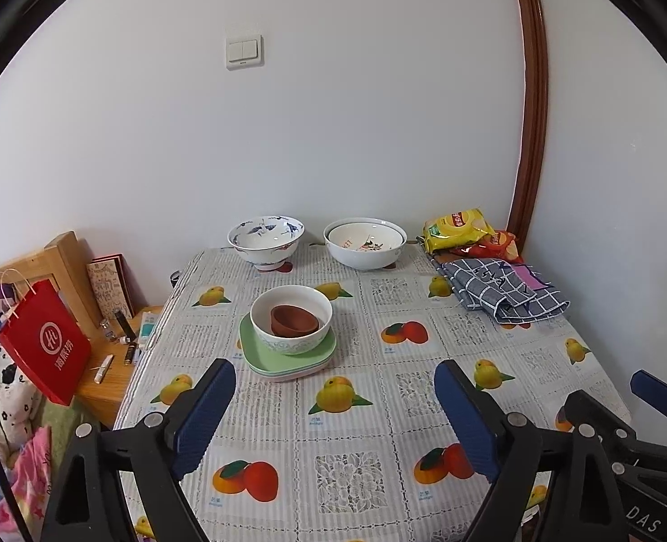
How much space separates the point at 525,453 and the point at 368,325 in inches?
17.00

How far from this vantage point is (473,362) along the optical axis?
0.398 m

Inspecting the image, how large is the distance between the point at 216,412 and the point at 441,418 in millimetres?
332

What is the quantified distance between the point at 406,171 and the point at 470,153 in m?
0.210

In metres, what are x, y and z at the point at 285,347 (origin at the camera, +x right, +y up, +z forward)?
(-0.067, -0.104, 0.368)

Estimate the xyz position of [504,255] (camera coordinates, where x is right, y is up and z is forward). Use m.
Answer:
(0.433, 0.045, 0.607)

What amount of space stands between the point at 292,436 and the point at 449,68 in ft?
2.818

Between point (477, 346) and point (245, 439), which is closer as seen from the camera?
point (245, 439)

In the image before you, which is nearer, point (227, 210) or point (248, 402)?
point (248, 402)

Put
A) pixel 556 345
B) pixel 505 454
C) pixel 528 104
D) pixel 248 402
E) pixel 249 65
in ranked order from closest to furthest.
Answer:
pixel 505 454
pixel 248 402
pixel 556 345
pixel 249 65
pixel 528 104

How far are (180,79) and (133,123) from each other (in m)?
0.176

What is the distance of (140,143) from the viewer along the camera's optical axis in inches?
21.71

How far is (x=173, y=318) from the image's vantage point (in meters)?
0.484

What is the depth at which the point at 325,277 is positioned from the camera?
61.1 cm

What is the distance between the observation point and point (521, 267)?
1.859 ft

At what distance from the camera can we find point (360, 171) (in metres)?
0.681

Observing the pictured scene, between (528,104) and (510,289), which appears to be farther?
(528,104)

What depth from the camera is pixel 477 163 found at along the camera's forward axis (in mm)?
684

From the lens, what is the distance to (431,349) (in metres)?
0.428

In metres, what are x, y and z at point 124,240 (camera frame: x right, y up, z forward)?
(-0.647, 0.107, 0.681)

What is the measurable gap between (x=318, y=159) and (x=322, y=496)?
0.679 metres

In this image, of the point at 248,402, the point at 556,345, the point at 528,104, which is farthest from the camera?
the point at 528,104

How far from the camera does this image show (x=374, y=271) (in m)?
0.628
